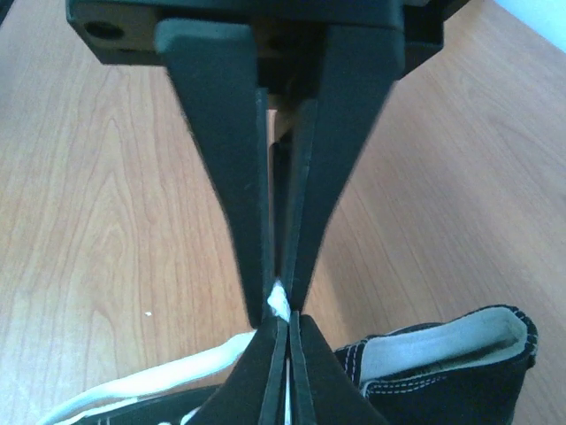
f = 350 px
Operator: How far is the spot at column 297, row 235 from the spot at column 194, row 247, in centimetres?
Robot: 15.3 cm
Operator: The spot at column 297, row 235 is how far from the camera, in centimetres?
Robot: The depth is 9.0 cm.
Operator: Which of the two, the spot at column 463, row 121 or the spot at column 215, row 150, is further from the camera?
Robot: The spot at column 463, row 121 is the more distant one.
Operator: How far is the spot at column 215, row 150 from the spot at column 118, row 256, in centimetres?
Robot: They're about 17.3 cm apart.
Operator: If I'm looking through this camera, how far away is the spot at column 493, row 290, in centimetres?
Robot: Maybe 23.2 cm.
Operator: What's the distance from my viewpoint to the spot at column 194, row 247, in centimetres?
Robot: The spot at column 194, row 247 sits about 22.9 cm away.
